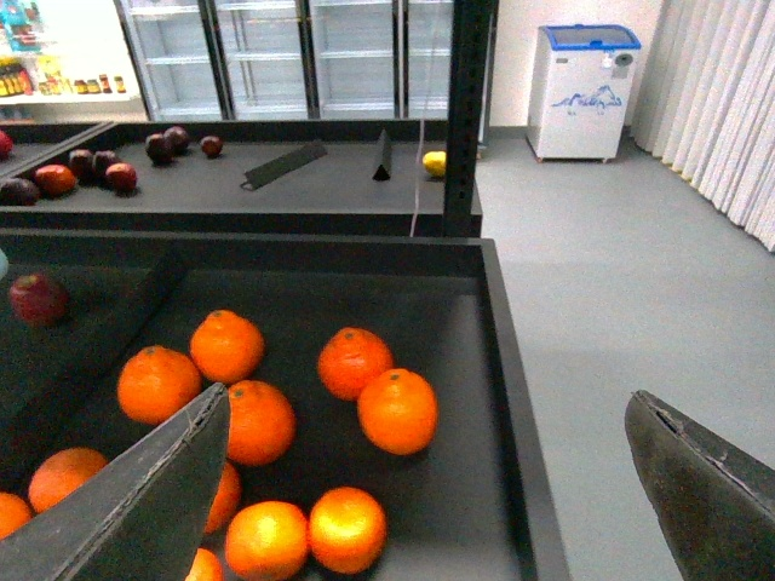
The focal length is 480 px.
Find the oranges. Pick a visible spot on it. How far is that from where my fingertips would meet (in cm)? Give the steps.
Where the fingertips would meet: at (425, 404), depth ≈ 10.0 cm
Oranges: at (397, 409), depth ≈ 53.1 cm
Forward = object depth - fingertip depth = 53.1 - 10.0 = 43.1 cm
Right of the fingertips ≈ 0.3 cm
Down from the fingertips ≈ 10.2 cm
Total distance = sqrt(forward^2 + right^2 + down^2) = sqrt(43.1^2 + 0.3^2 + 10.2^2) = 44.3 cm
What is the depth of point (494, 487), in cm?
53.4
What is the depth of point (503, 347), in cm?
65.0
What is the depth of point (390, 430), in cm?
52.9
